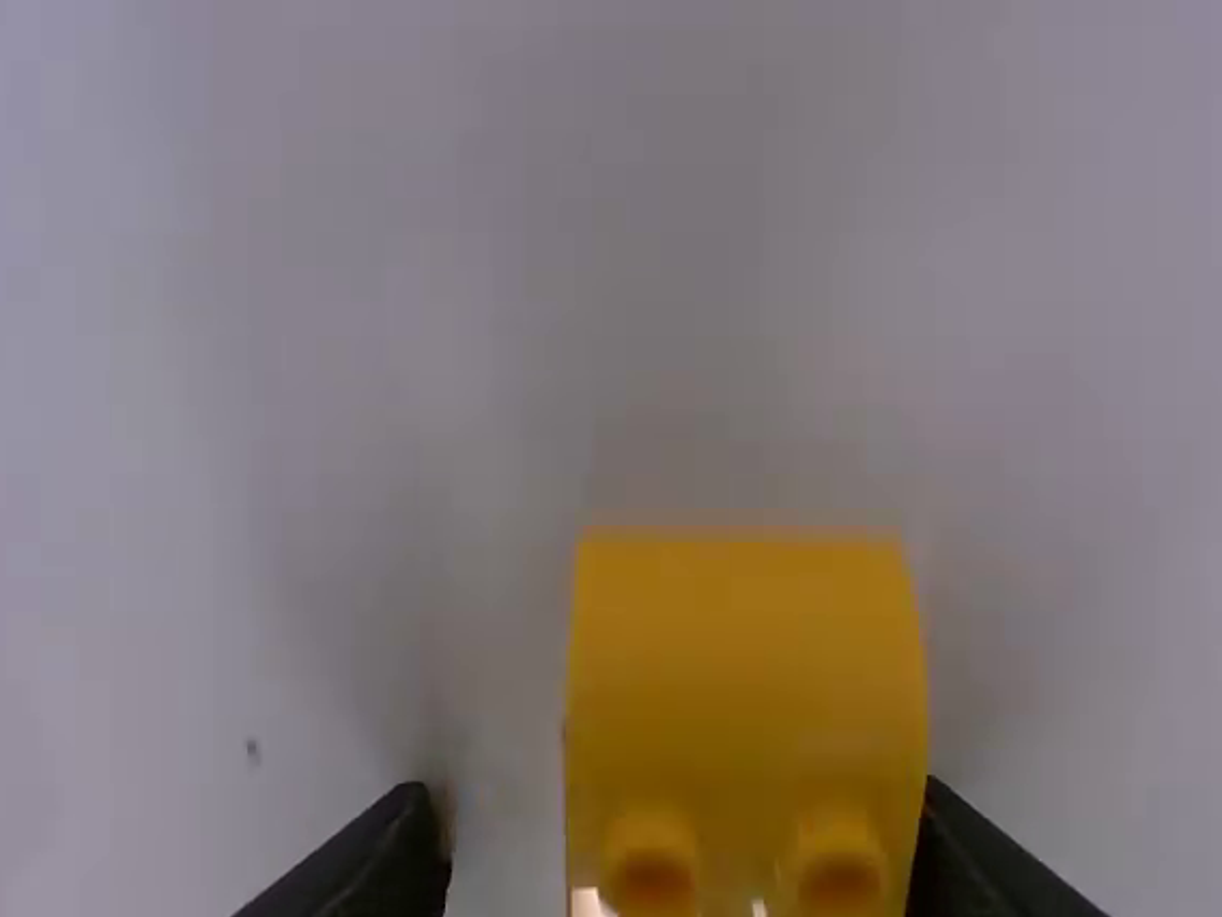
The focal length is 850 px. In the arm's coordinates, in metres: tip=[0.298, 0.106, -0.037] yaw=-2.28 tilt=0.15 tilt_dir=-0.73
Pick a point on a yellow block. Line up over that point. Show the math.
Yellow block: at (747, 661)
Spot straight below the gripper: (669, 827)
Gap right in the image ≈ 0.006 m
Gap up in the image ≈ 0.028 m
Image right, in the arm's axes = (cos(yaw), sin(yaw)) = (cos(-2.28), sin(-2.28)) = (-0.651, -0.759)
Image up, in the arm's axes = (-sin(yaw), cos(yaw)) = (0.759, -0.651)
Move = gap right * image right + gap up * image up = 0.006 * (-0.651, -0.759) + 0.028 * (0.759, -0.651) = (0.017, -0.023) m
New position = tip + move = (0.298, 0.106) + (0.017, -0.023) = (0.315, 0.083) m
Distance to move = sqrt(0.017^2 + (-0.023)^2) = 0.029 m
Lined up before the move (within 0.02 m)? 0.029 >= 0.02, so no
